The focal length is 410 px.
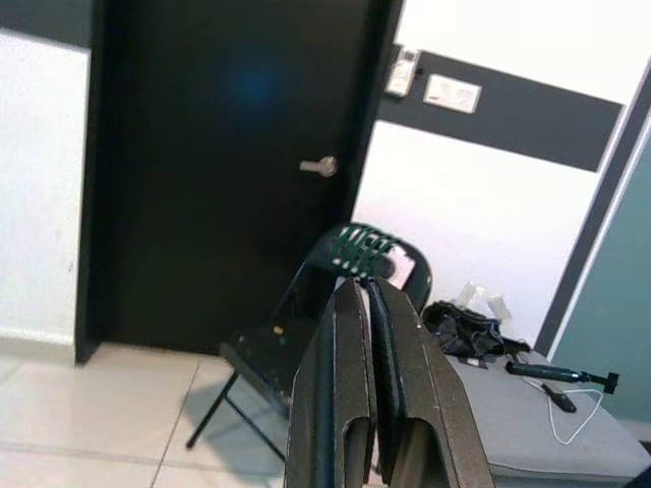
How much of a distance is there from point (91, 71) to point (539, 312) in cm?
158.8

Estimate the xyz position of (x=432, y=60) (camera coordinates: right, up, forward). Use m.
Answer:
(0.304, 0.505, 1.187)

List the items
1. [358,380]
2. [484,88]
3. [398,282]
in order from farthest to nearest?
[484,88] > [398,282] > [358,380]

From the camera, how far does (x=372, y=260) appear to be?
3.522 ft

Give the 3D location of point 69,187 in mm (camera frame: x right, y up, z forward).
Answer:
(-753, 136, 1184)

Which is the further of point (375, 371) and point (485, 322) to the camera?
point (485, 322)

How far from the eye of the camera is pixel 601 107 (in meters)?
1.253

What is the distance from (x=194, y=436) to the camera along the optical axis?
113.1 cm

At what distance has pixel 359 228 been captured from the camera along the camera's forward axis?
115.7 cm

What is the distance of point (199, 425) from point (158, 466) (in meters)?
0.137

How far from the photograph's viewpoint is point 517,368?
3.968 feet

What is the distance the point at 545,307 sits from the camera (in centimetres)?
141.3

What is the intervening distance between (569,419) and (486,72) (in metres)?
0.985

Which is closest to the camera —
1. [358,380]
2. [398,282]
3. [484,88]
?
[358,380]

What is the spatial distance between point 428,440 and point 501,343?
133.1cm

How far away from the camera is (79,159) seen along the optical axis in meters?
1.169

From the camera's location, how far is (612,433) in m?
1.054

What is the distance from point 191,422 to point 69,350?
18.22 inches

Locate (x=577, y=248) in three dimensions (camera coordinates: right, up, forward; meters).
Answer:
(0.835, -0.048, 1.366)

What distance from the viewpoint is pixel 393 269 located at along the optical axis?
3.428ft

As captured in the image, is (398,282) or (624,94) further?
(624,94)

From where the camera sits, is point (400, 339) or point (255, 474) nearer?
point (400, 339)

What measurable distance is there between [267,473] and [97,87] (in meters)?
1.162
